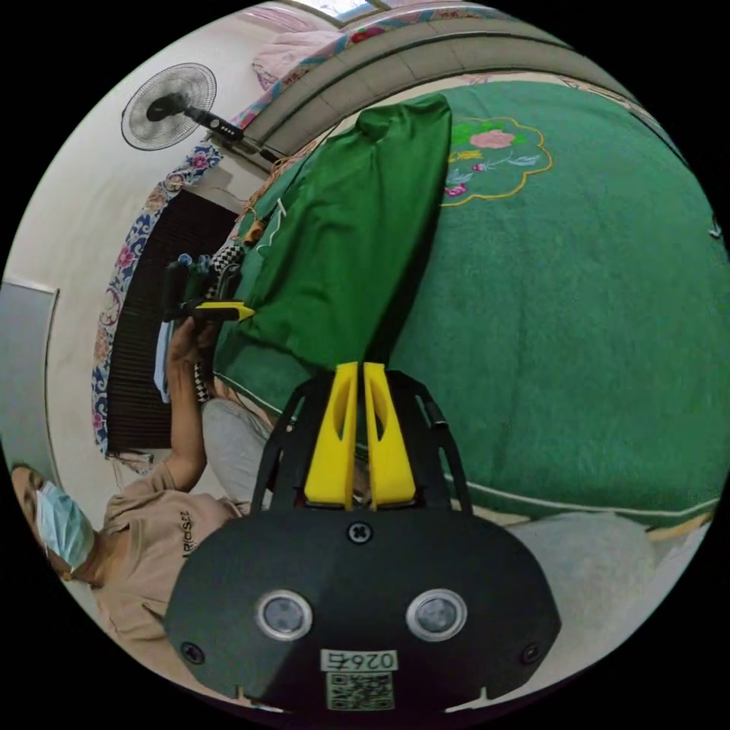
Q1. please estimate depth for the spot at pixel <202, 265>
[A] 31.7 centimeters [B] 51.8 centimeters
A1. B

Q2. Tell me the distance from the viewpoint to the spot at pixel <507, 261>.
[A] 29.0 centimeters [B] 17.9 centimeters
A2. B

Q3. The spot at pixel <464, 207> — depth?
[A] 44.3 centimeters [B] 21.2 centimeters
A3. B

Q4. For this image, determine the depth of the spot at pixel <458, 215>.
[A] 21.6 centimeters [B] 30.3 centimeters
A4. A

